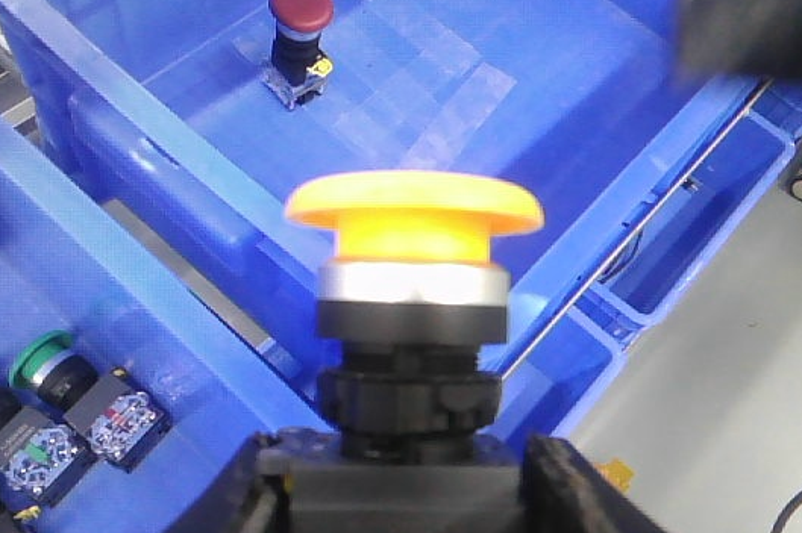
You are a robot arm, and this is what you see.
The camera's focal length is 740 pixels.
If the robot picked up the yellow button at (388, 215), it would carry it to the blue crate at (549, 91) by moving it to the right in the frame.
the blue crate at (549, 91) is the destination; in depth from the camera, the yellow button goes farther
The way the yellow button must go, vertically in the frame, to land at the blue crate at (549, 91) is up.
